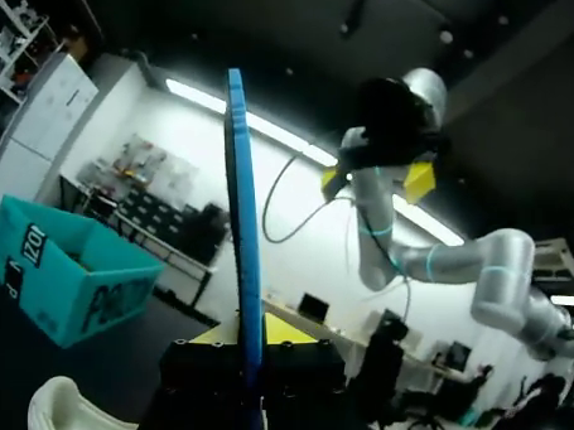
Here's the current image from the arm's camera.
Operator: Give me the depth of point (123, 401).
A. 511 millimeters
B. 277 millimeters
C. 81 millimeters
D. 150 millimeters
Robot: B
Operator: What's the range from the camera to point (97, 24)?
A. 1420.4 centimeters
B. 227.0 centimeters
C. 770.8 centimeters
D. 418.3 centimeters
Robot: B
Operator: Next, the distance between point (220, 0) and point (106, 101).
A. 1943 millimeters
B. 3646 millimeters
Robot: A
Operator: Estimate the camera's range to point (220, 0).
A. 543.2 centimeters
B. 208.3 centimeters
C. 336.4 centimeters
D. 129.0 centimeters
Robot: B
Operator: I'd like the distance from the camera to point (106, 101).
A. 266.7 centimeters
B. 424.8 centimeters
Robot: A
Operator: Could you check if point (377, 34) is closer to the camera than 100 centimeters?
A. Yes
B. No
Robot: B
